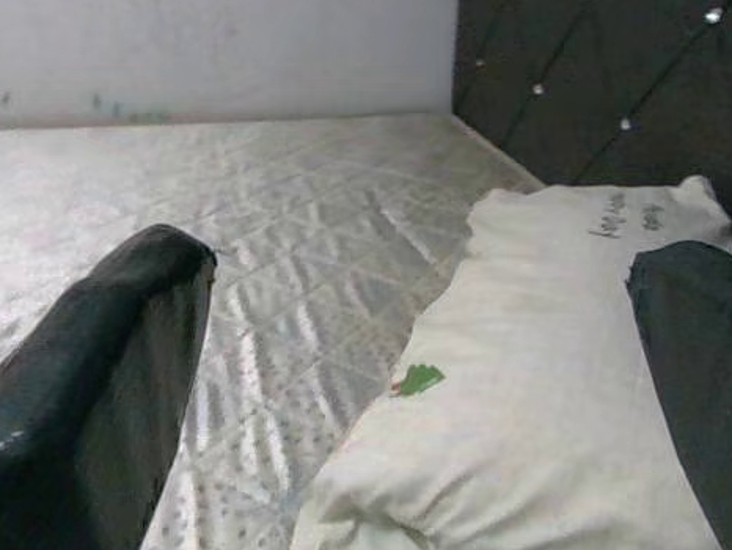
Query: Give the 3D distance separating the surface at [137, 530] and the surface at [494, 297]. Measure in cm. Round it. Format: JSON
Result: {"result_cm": 53}
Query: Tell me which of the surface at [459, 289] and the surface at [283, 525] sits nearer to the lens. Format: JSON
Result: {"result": "surface at [283, 525]"}
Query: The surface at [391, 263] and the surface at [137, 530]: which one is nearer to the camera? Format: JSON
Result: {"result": "surface at [137, 530]"}
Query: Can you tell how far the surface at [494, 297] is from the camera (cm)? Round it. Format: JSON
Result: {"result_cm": 59}
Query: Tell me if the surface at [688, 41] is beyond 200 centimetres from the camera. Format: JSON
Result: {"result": false}
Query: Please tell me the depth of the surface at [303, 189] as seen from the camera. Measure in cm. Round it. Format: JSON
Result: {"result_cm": 113}
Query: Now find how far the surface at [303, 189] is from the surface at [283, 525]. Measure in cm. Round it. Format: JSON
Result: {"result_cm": 69}
